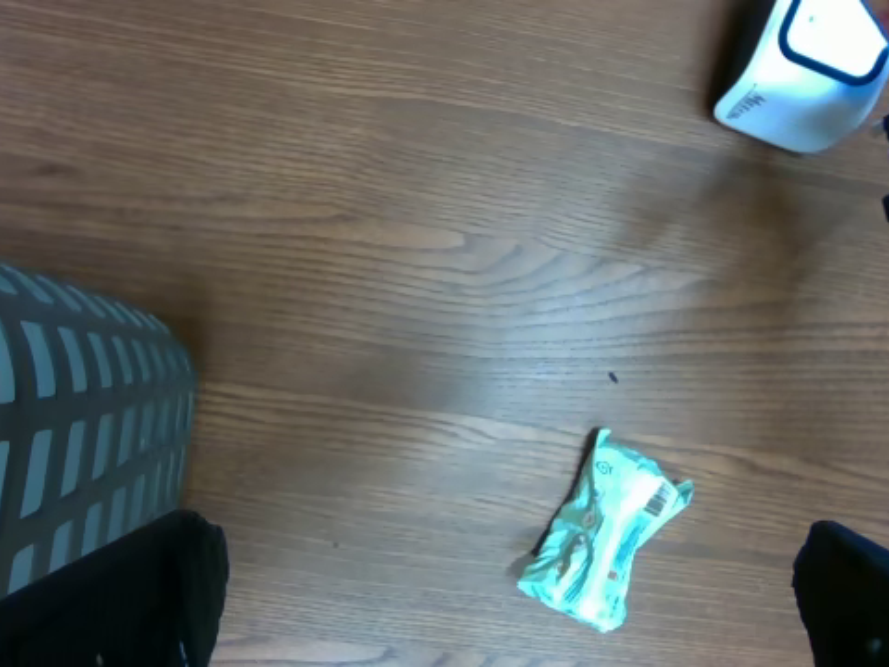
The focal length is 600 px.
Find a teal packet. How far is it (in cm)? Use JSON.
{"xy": [604, 547], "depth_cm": 39.0}
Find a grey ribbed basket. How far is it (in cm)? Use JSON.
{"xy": [39, 445], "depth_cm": 18.5}
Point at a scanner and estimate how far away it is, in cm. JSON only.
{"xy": [808, 75], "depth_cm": 37.4}
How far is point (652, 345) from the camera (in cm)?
42.8
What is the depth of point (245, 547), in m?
0.392
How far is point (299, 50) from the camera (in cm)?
39.8
